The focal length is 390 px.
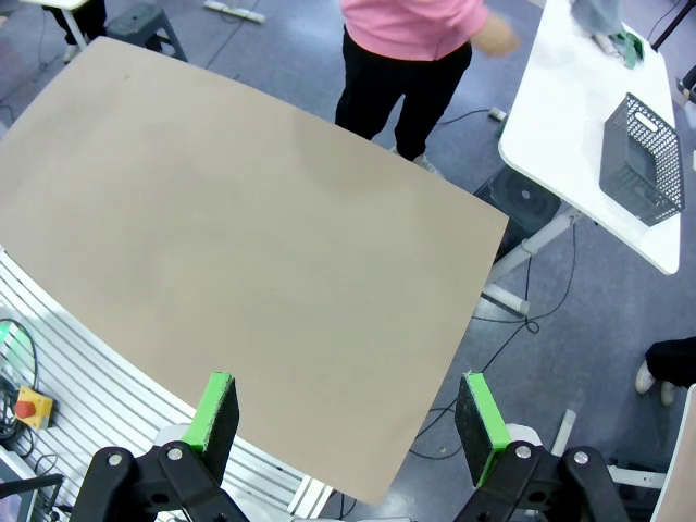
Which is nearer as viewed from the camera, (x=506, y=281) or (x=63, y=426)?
(x=63, y=426)

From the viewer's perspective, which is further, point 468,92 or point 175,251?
point 468,92

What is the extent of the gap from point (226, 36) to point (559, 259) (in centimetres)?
224.1

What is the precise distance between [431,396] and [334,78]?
1812 millimetres

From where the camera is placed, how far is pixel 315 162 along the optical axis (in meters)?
0.743

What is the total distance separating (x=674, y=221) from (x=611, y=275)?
3.399ft

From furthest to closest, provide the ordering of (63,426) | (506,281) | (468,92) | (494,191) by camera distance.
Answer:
1. (468,92)
2. (506,281)
3. (494,191)
4. (63,426)

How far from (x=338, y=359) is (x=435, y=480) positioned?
1117 mm

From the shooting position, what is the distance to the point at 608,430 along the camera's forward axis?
4.897 ft

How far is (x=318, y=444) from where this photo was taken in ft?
1.918

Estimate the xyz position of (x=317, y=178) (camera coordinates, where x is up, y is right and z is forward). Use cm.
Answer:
(17.1, -6.2, 73.1)

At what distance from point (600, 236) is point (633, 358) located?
0.671m

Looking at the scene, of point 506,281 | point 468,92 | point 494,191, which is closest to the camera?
point 494,191

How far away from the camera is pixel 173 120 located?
2.449 feet

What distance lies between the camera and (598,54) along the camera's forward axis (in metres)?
1.021

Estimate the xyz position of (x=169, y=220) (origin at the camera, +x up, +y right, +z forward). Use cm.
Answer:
(9.1, -33.5, 67.5)

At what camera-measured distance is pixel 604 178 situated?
81.0 centimetres

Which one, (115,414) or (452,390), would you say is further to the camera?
(452,390)

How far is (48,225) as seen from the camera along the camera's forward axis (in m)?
0.645

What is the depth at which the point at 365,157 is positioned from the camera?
0.759 meters

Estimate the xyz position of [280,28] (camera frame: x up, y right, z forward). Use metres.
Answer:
(1.454, -0.423, 2.051)

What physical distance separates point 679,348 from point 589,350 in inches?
18.26

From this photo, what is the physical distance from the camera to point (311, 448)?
1.906 ft
